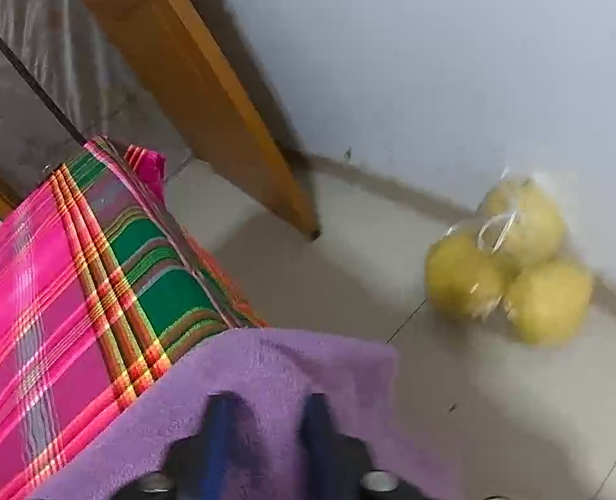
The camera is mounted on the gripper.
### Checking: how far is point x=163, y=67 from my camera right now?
I'd say 112.8 cm.

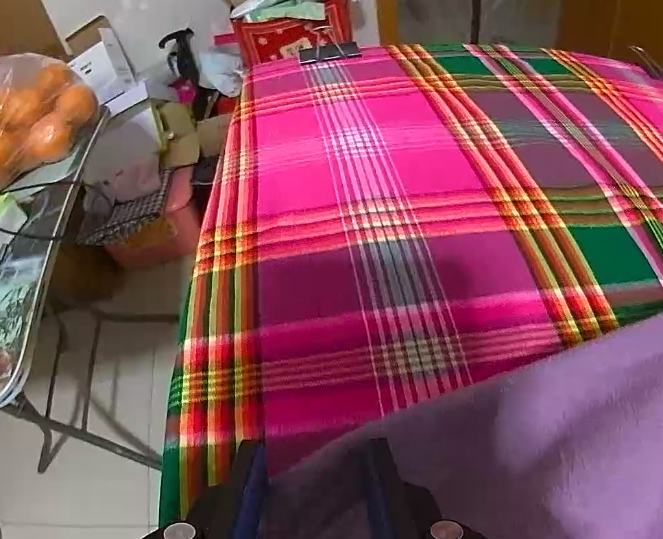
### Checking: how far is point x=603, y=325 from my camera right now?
I'd say 14.3 cm.

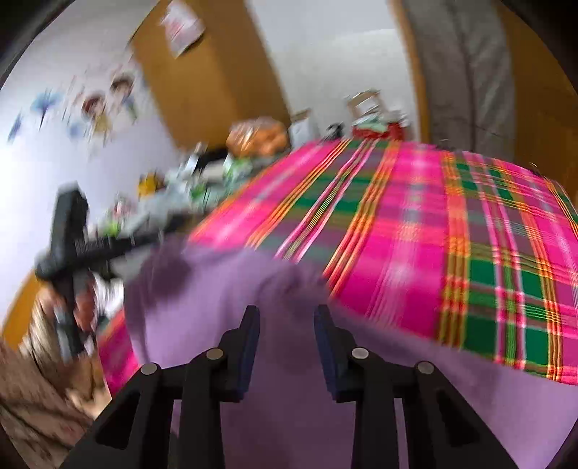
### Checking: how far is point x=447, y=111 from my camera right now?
I'd say 104.1 cm.

